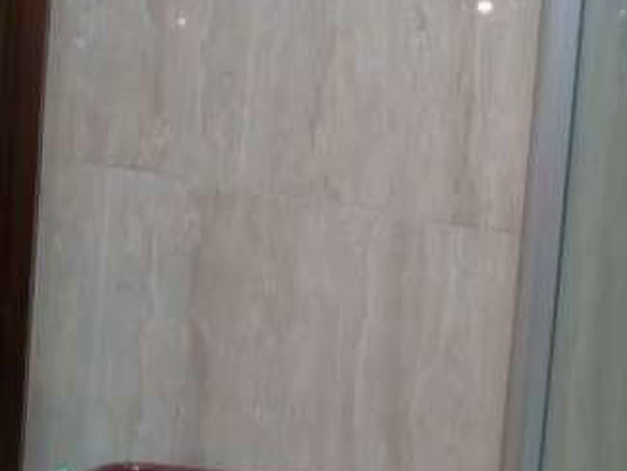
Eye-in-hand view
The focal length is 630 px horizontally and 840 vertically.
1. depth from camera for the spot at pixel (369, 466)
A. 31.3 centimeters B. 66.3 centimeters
B.
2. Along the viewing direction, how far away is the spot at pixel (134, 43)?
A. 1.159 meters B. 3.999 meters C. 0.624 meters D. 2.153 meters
C.
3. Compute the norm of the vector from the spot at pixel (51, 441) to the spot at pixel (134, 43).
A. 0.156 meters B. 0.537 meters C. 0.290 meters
C.
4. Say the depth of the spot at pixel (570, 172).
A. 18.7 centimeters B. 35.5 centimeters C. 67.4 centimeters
C.
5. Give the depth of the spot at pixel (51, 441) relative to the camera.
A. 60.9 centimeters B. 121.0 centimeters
A.
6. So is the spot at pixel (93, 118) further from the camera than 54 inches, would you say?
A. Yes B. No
B.
